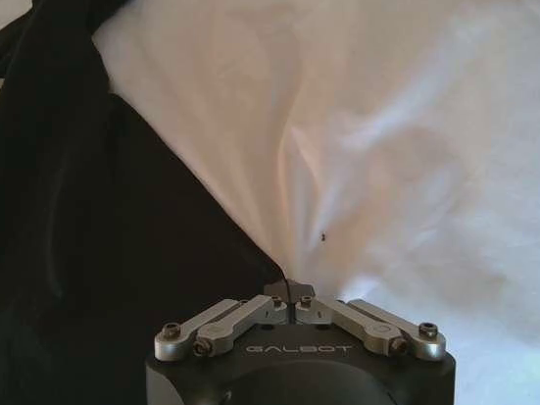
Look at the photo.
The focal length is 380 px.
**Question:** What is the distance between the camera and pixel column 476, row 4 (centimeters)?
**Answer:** 23.0 centimeters

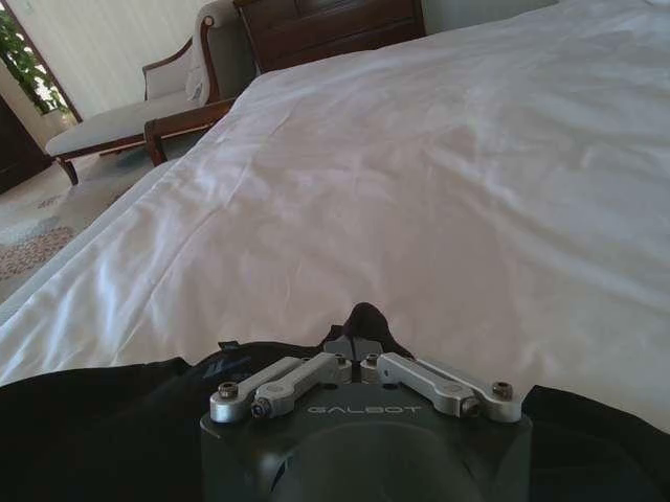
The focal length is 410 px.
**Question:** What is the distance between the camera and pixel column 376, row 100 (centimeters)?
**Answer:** 85.7 centimeters

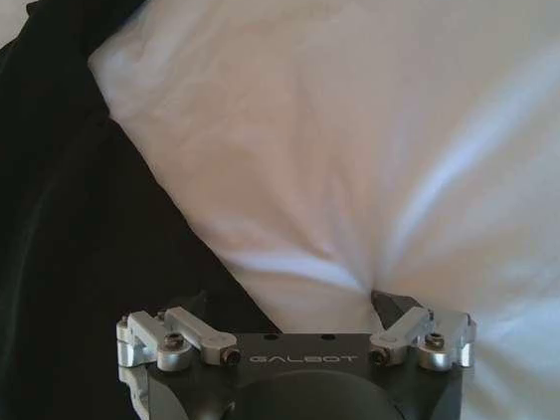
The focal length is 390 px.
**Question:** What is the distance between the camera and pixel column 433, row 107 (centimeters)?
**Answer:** 25.2 centimeters

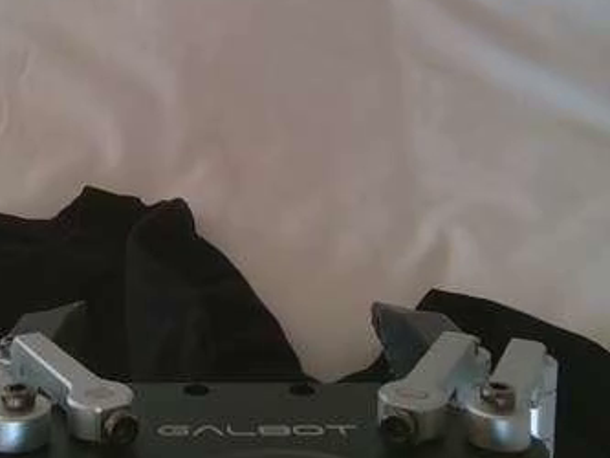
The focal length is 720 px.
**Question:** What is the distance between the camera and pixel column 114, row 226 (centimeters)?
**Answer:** 31.9 centimeters

